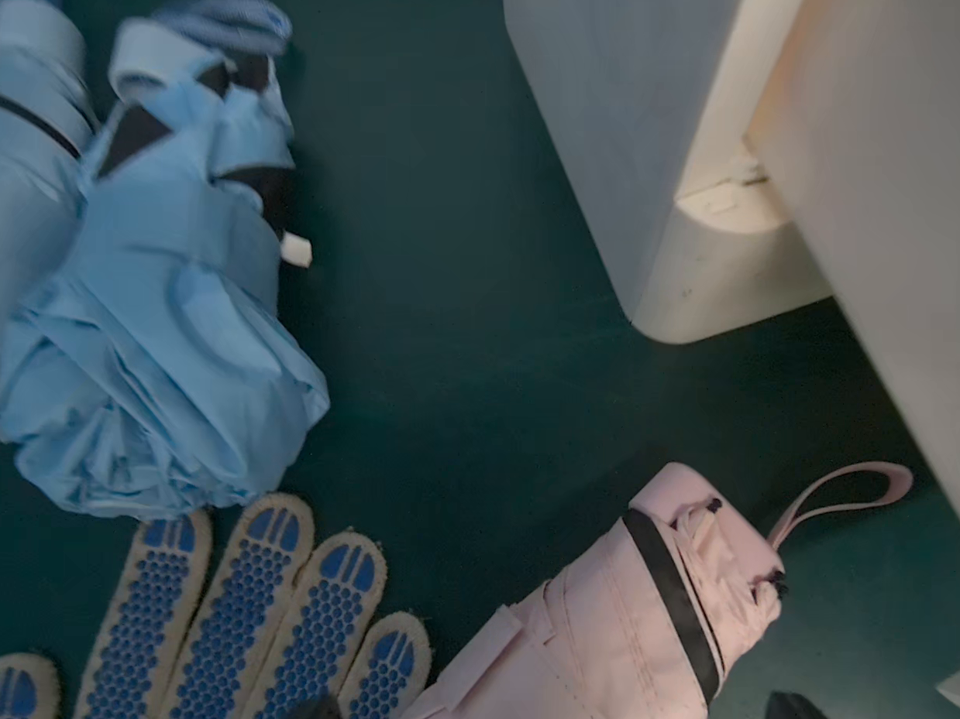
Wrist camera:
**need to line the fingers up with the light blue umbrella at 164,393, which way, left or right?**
Left

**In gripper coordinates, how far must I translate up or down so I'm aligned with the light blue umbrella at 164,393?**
0.025 meters up

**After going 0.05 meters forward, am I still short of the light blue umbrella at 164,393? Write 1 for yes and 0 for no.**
1

